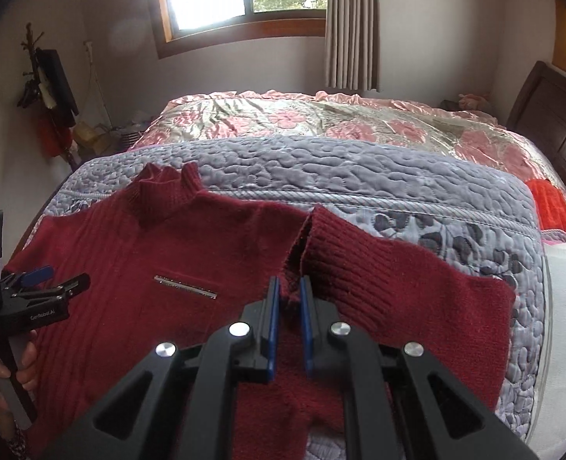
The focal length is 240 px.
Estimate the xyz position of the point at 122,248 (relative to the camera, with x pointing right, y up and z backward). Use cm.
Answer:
(-22.1, -2.7, -27.3)

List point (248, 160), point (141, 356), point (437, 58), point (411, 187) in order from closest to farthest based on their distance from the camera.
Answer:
point (141, 356) < point (411, 187) < point (248, 160) < point (437, 58)

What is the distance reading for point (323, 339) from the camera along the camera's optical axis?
7.3 cm

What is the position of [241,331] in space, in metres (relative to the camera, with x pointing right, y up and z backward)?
(-0.014, -0.034, -0.073)

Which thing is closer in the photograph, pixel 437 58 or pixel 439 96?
pixel 437 58

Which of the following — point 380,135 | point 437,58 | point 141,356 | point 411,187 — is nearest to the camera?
point 141,356

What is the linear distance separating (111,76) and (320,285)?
2.746 meters

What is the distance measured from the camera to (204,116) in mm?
1019

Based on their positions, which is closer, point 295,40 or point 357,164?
point 357,164

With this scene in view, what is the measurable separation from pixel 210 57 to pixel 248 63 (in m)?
0.329

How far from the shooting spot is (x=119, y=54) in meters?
1.379

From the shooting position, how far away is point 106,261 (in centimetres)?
26.5

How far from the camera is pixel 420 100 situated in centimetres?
127.5

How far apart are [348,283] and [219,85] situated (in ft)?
6.424

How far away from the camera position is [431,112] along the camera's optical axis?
871mm

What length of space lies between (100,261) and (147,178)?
14.7cm

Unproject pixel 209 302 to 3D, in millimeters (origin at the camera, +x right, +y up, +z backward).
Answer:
(-70, -69, -213)

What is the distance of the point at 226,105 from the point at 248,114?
17.7 centimetres

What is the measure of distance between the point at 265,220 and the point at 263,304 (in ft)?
0.469

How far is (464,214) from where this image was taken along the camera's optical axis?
203 millimetres

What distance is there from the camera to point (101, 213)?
31.6 cm

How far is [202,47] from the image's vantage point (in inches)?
54.45

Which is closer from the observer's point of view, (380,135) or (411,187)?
(411,187)
